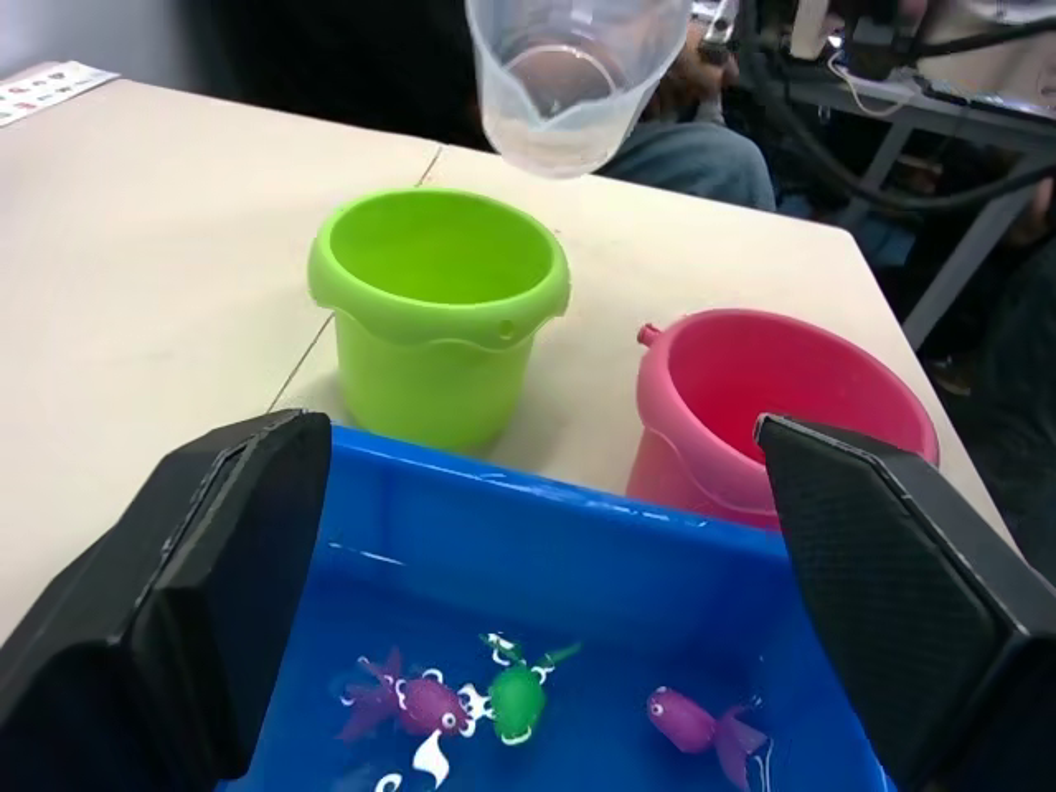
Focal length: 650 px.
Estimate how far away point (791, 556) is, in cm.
9.2
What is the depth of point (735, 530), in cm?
19.7
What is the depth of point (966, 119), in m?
0.932
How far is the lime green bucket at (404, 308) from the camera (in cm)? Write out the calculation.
Physical span: about 9.0 cm
Endpoints: (308, 284), (532, 340)
Apparent span = sqrt((532 - 308)^2 + (340 - 284)^2) = 231 px
Depth = focal length * physical span / apparent span = 650 * 9.0 / 231 = 25.3 cm
